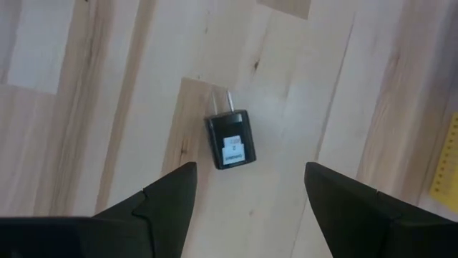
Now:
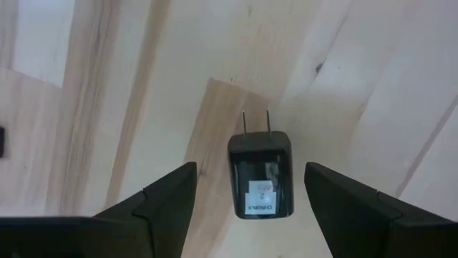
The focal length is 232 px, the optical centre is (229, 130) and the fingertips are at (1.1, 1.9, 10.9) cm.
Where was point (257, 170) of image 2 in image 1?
[228, 130]
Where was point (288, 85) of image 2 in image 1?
[238, 78]
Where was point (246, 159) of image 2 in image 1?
[219, 122]
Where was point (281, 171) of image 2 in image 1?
[244, 127]
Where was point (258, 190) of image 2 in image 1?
[231, 144]
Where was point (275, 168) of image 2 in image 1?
[240, 126]
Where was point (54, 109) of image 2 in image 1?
[47, 114]
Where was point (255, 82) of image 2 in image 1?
[215, 78]
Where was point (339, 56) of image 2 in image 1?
[267, 59]
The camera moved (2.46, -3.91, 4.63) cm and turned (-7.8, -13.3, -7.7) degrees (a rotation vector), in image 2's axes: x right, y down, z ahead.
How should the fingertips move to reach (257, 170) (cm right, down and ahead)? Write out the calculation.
Same point in image 1: (228, 130)
Lens distortion: small
Without the rotation = (228, 130) rotated by (7.8, 13.3, 7.7) degrees = (285, 101)
Shift in y = 101 − 170 = -69 px
Pixels from centre = 101 − 130 = -29 px
Depth = (focal length × move down − pixels from centre × move ahead) / shift = (232 × (-3.91) − (-29) × 4.63) / (-69) = (-907.12 − (-134.27)) / (-69) = -772.85 / (-69) = 11.2 cm
Right of the camera = (x − centre x) × depth / focal length = (257 − 229) × 11.2 / 232 = 1.4 cm
Down from the camera = (y − centre y) × depth / focal length = (170 − 130) × 11.2 / 232 = 1.9 cm
Offset = (right, down, depth) − fingertips = (1.4, 1.9, 11.2) − (1.1, 1.9, 10.9) = (0.3, 0.0, 0.3) cm
Between the fingers? yes
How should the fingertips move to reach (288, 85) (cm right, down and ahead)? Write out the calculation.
Same point in image 1: (238, 78)
Lens distortion: small
Without the rotation = (238, 78) rotated by (7.8, 13.3, 7.7) degrees = (305, 46)
Shift in y = 46 − 85 = -39 px
Pixels from centre = 46 − 130 = -84 px
Depth = (focal length × move down − pixels from centre × move ahead) / shift = (232 × (-3.91) − (-84) × 4.63) / (-39) = (-907.12 − (-388.92)) / (-39) = -518.2 / (-39) = 13.3 cm
Right of the camera = (x − centre x) × depth / focal length = (288 − 229) × 13.3 / 232 = 3.4 cm
Down from the camera = (y − centre y) × depth / focal length = (85 − 130) × 13.3 / 232 = -2.6 cm
Offset = (right, down, depth) − fingertips = (3.4, -2.6, 13.3) − (1.1, 1.9, 10.9) = (2.3, -4.5, 2.4) cm
Between the fingers? no
